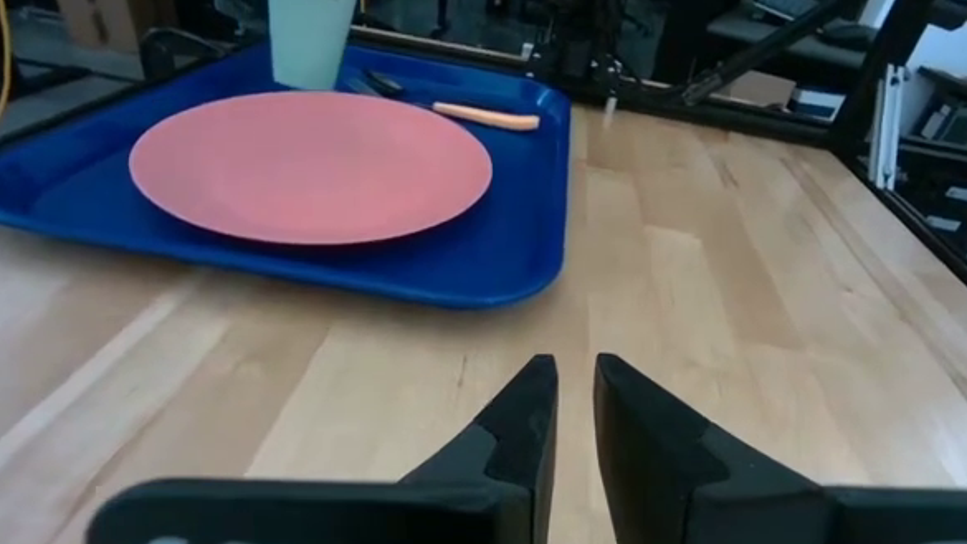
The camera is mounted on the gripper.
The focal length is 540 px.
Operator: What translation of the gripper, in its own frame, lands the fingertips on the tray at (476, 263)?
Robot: Left: 0.043 meters, down: 0.055 meters, forward: 0.254 meters.
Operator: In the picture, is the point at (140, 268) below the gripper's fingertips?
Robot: No.
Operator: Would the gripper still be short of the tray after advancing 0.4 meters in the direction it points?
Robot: No.
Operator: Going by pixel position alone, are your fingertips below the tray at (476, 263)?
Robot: Yes.
